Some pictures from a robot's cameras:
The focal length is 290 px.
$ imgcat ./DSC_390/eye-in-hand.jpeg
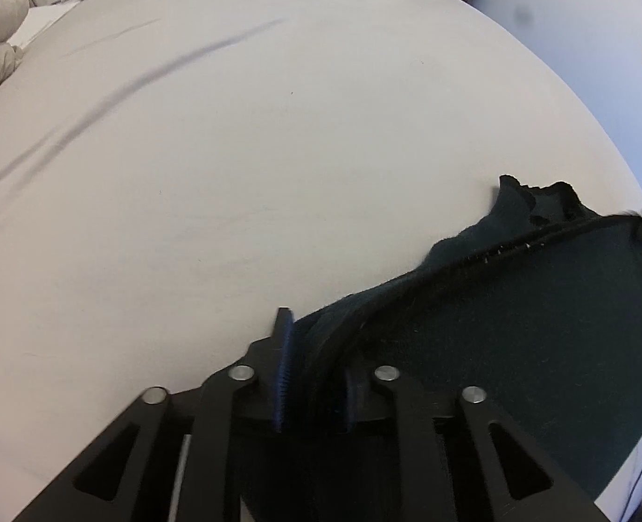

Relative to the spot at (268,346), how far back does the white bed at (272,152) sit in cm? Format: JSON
{"result_cm": 8.2}
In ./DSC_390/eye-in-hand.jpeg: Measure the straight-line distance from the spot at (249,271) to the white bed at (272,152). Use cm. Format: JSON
{"result_cm": 8.1}
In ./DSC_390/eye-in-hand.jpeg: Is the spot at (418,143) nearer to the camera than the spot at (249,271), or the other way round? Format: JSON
{"result": "spot at (249,271)"}
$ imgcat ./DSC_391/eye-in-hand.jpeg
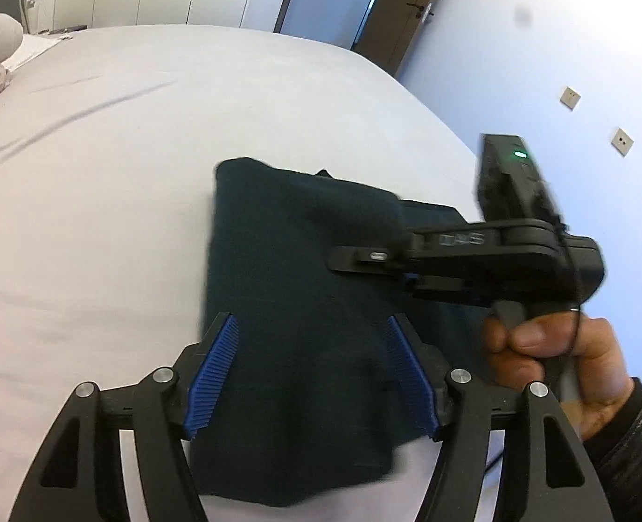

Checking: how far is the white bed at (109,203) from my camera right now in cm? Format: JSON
{"result_cm": 22.3}
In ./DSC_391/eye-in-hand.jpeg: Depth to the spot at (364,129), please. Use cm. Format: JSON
{"result_cm": 48.9}
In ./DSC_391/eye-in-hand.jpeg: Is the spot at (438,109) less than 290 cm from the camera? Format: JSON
{"result": true}
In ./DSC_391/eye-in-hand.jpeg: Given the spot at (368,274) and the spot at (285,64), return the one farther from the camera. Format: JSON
{"result": "spot at (285,64)"}
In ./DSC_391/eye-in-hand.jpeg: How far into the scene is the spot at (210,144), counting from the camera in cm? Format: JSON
{"result_cm": 32.7}
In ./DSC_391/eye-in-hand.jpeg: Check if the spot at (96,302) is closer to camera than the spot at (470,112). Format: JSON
{"result": true}
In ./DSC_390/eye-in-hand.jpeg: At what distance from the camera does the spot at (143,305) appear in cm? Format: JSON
{"result_cm": 12.2}
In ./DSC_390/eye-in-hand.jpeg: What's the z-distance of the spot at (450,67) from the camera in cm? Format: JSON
{"result_cm": 28.1}
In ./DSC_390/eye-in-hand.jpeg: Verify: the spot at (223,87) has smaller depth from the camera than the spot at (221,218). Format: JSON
{"result": false}
